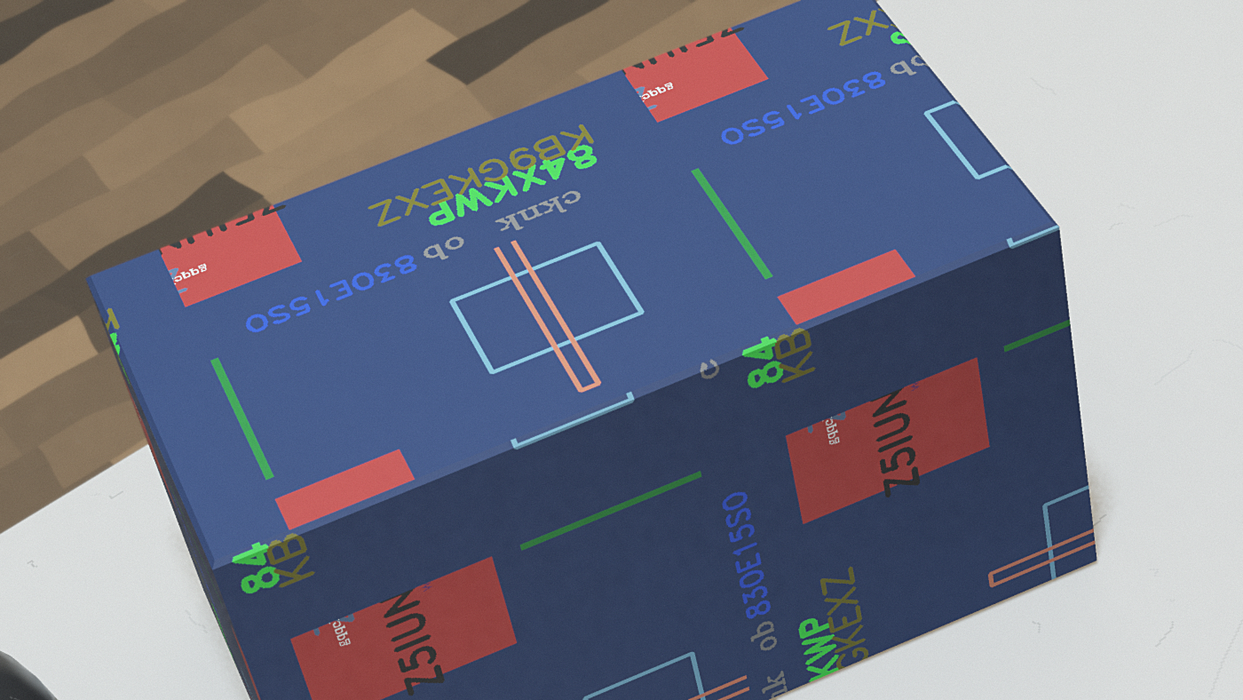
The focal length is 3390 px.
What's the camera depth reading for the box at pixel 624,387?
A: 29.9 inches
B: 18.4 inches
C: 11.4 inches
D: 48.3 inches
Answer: B: 18.4 inches
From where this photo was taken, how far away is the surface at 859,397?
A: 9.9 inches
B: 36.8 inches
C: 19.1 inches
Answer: C: 19.1 inches
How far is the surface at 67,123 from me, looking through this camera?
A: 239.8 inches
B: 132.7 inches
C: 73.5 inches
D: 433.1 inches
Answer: C: 73.5 inches
